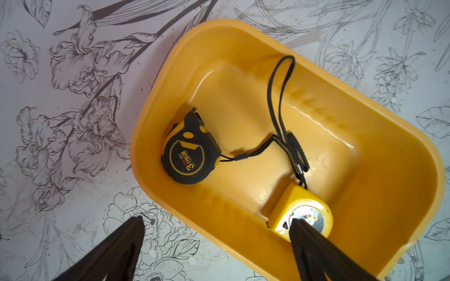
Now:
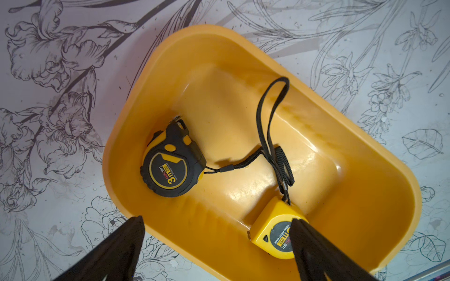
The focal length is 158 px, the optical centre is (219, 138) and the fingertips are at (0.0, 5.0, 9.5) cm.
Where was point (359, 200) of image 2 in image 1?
[379, 179]
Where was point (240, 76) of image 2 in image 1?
[249, 69]
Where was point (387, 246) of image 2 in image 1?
[415, 219]
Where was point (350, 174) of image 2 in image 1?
[366, 155]
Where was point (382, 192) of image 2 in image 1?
[401, 165]
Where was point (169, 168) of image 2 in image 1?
[188, 155]
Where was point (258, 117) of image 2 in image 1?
[269, 100]
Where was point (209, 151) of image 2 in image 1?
[223, 142]
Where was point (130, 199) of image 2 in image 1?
[155, 186]
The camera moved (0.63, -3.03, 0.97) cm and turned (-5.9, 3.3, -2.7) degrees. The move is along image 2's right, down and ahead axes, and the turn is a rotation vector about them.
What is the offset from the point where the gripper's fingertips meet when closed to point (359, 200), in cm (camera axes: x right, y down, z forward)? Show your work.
In image 1: (379, 179)
Lens distortion: small
Without the rotation = (379, 179) rotated by (5.9, -3.3, 2.7) degrees = (357, 167)
Shift in y = 167 - 200 = -33 px
Pixels from centre = 167 - 138 = 29 px
Depth = (focal length · move down - pixels from centre · move ahead) / shift = (158 · (-3.03) - 29 · 0.97) / (-33) = (-478.74 - 28.13) / (-33) = -506.87 / (-33) = 15.4 cm
Right of the camera ≈ 13.8 cm
Down from the camera ≈ 5.7 cm
Offset = (right, down, depth) - fingertips = (13.8, 5.7, 15.4) - (0.0, 5.0, 9.5) = (13.8, 0.7, 5.9) cm
Between the fingers? no
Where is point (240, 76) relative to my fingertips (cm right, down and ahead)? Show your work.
In image 1: (249, 69)
Lens distortion: small
Without the rotation = (249, 69) rotated by (5.9, -3.3, 2.7) degrees = (245, 51)
Shift in y = 51 - 76 = -25 px
Pixels from centre = 51 - 138 = -87 px
Depth = (focal length · move down - pixels from centre · move ahead) / shift = (158 · (-3.03) - (-87) · 0.97) / (-25) = (-478.74 - (-84.39)) / (-25) = -394.35 / (-25) = 15.8 cm
Right of the camera ≈ 2.2 cm
Down from the camera ≈ -5.8 cm
Offset = (right, down, depth) - fingertips = (2.2, -5.8, 15.8) - (0.0, 5.0, 9.5) = (2.2, -10.8, 6.3) cm
Between the fingers? no
